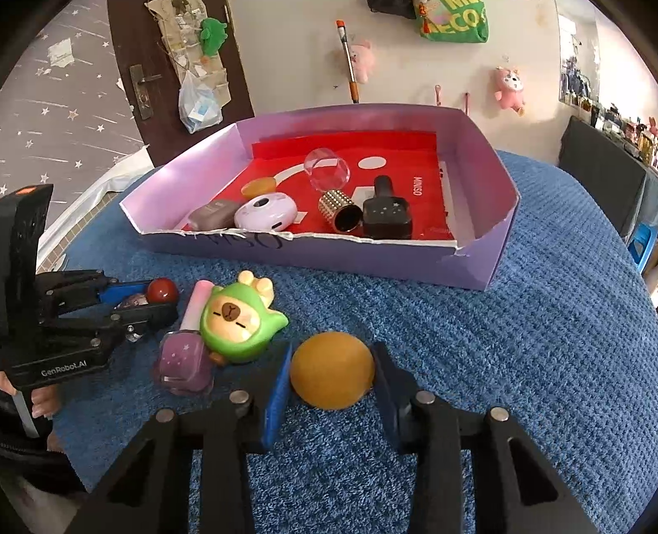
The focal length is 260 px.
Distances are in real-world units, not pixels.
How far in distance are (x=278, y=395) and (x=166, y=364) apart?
80 millimetres

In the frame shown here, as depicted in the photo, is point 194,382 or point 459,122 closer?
point 194,382

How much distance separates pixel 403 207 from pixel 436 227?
0.033 meters

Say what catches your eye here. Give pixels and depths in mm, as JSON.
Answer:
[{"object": "tabletop", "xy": [518, 350], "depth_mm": 107}, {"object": "purple box", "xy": [489, 262], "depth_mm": 122}, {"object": "orange ball", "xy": [332, 369], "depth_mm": 102}]

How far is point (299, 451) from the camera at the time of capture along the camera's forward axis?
0.094 m

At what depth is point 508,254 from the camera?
0.157 meters

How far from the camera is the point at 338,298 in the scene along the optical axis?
0.503 feet

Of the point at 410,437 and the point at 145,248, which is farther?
the point at 145,248

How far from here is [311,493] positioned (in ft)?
0.258

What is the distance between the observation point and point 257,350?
0.402ft

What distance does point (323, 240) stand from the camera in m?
0.138

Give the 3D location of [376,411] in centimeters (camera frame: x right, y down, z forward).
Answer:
(2.2, 6.6, 10.3)

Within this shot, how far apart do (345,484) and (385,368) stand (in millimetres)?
57

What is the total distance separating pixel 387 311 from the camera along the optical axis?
0.141m

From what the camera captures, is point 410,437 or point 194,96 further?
point 194,96

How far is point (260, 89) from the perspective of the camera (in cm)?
120.4

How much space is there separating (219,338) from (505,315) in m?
0.159

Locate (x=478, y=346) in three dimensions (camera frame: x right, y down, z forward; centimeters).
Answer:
(8.0, 4.1, 11.5)
